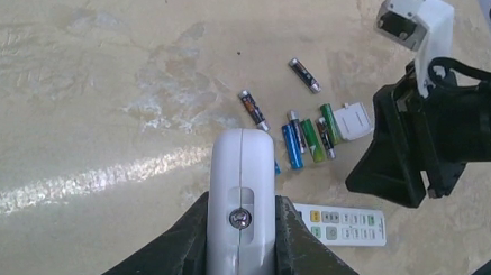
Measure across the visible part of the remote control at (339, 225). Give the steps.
True span ≈ 3.5 cm
Opposite edges: (338, 245), (341, 206)
Span in the image = √((341 − 338)² + (245 − 206)²) = 39 px
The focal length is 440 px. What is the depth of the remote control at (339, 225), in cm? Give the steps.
Distance from the camera = focal length × true span / span in the image = 440 × 3.5 / 39 = 39.5 cm
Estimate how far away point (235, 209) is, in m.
0.106
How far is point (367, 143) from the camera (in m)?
0.481
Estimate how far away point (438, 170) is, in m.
0.327
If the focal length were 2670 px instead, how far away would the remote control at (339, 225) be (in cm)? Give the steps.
Distance from the camera = focal length × true span / span in the image = 2670 × 3.5 / 39 = 239.6 cm
